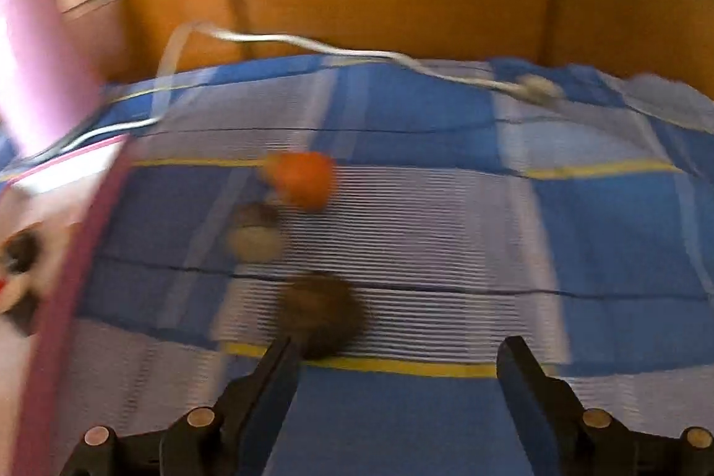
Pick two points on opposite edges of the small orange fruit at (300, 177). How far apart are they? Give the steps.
True span ≈ 3.6 cm
Edges: (300, 151), (300, 210)
Apparent span = 210 − 151 = 59 px
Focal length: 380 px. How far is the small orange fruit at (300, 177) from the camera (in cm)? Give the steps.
Distance = focal length × true span ÷ apparent span = 380 × 3.6 ÷ 59 = 23.2 cm
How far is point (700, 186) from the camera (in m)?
0.212
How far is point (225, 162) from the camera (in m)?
0.275
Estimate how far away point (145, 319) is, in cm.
17.8
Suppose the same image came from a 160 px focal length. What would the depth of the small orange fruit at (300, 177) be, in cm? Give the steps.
Distance = focal length × true span ÷ apparent span = 160 × 3.6 ÷ 59 = 9.8 cm
